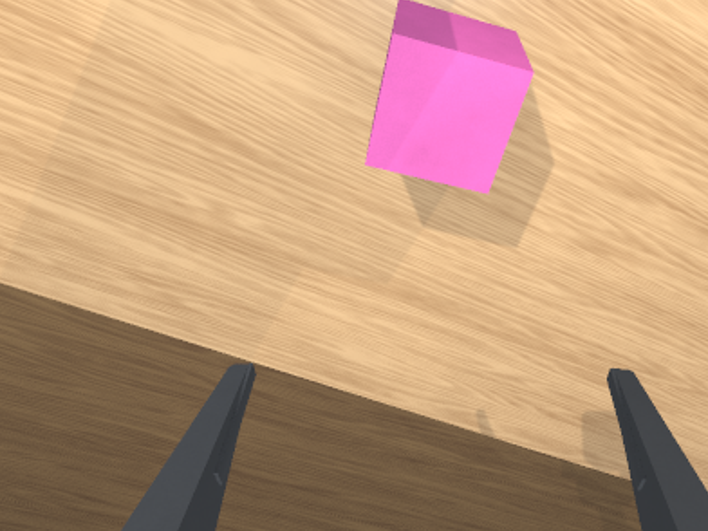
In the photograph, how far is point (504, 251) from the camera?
1.132 feet

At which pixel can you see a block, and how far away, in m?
[447, 96], 0.230 m

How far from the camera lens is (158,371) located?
5.738 ft

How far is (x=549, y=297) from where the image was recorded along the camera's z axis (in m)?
0.364

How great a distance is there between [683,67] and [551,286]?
15.2 centimetres

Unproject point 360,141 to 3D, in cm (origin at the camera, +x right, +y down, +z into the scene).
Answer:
(0.5, -6.8, 31.1)

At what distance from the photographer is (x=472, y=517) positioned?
2142mm

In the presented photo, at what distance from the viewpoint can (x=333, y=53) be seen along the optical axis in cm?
28.4

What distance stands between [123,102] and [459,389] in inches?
11.67

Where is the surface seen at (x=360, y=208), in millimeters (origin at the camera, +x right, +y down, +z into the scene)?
(5, -34, 338)

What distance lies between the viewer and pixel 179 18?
0.932 feet

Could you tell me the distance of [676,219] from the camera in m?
0.316

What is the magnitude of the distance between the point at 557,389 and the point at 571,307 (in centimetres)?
8.7

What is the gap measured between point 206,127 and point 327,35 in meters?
0.085

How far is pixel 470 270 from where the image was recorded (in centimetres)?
35.7
